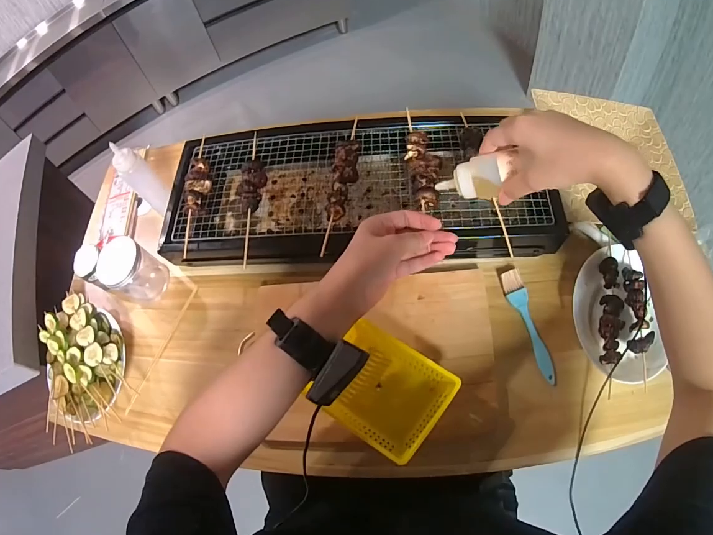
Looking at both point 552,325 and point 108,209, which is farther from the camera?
point 108,209

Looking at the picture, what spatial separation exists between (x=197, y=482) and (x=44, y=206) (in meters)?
0.80

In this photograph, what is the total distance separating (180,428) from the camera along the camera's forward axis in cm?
32.9

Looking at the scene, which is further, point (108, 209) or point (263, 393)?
point (108, 209)

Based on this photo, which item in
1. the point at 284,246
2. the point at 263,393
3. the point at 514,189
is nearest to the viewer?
the point at 263,393

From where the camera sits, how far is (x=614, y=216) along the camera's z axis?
0.30 metres

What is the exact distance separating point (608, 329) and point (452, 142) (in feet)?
1.17

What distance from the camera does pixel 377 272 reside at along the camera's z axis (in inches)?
15.86

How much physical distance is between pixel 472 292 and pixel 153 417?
20.02 inches

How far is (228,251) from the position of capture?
1.765 ft

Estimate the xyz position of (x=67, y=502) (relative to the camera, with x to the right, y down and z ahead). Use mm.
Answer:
(-1216, 1057, 1064)

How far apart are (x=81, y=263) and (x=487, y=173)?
670 mm

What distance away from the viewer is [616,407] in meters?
0.40

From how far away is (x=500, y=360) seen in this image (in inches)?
18.40

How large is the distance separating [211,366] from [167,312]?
4.83 inches

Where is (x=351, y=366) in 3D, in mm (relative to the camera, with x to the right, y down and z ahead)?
(-4, 99, 375)

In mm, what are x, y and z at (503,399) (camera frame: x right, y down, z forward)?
(194, 170, 452)

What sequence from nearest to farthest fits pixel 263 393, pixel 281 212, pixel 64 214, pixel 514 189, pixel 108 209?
pixel 263 393 → pixel 514 189 → pixel 281 212 → pixel 108 209 → pixel 64 214

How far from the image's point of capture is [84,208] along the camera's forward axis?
2.867ft

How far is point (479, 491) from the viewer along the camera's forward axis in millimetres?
496

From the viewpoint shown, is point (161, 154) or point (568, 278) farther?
point (161, 154)

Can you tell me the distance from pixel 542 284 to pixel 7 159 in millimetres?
1215

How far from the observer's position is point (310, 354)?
0.37 metres
